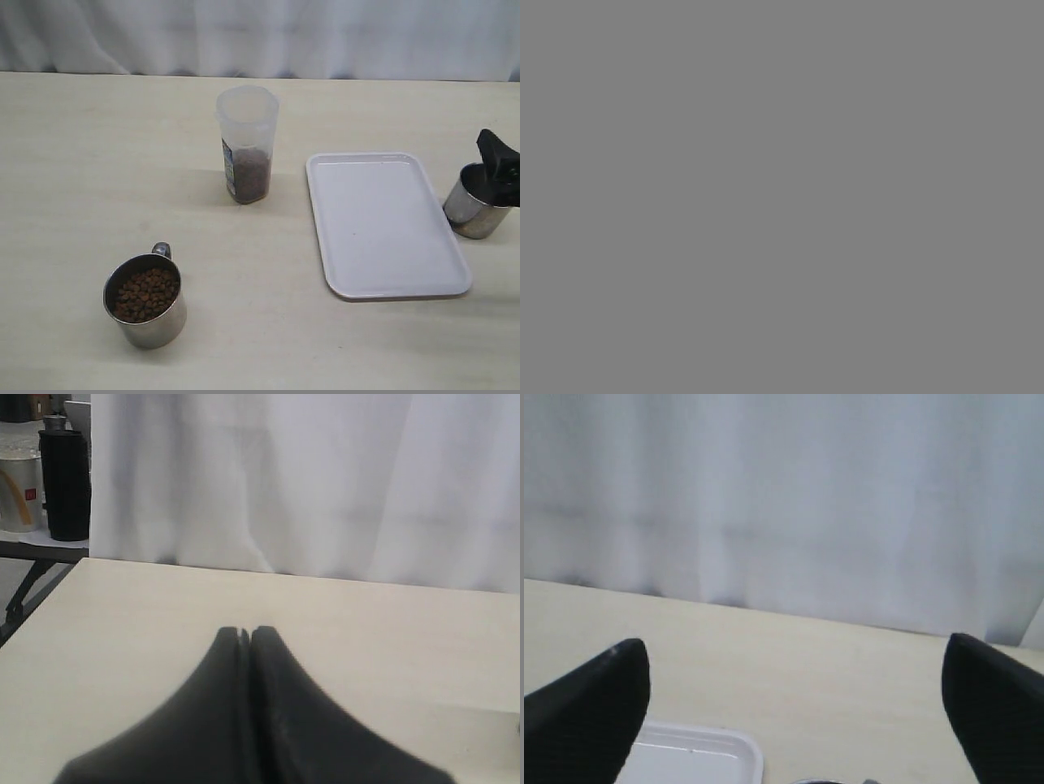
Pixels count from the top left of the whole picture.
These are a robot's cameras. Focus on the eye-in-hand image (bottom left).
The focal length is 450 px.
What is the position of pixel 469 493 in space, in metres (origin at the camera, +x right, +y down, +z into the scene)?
(0.303, -0.139, 0.662)

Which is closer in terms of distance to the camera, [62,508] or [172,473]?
[172,473]

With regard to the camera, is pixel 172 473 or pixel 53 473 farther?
pixel 53 473

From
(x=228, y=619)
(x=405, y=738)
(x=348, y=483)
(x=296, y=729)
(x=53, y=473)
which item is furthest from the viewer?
(x=53, y=473)

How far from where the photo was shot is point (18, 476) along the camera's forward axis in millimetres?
754

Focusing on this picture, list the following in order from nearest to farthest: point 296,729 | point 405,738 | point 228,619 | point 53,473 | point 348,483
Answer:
1. point 296,729
2. point 405,738
3. point 228,619
4. point 348,483
5. point 53,473

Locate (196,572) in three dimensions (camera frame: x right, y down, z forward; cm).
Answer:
(-9.7, -2.5, 69.2)

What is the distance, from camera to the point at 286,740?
0.222ft

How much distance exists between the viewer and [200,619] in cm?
56.9

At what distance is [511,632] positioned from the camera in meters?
0.615

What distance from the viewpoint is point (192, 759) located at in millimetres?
59

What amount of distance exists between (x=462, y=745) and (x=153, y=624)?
0.346 metres

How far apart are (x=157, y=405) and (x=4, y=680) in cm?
37.8

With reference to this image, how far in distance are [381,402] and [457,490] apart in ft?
0.572

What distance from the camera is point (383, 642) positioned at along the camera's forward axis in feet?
1.840

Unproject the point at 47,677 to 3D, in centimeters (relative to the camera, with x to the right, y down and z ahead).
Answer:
(-20.5, 8.5, 44.7)

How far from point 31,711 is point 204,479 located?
372mm

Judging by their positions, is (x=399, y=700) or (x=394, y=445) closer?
(x=399, y=700)

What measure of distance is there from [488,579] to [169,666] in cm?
52.6

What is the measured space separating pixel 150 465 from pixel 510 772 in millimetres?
540

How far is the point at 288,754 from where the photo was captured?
6.2 cm

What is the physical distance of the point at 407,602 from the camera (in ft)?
2.191

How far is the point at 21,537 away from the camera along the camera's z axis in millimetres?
785
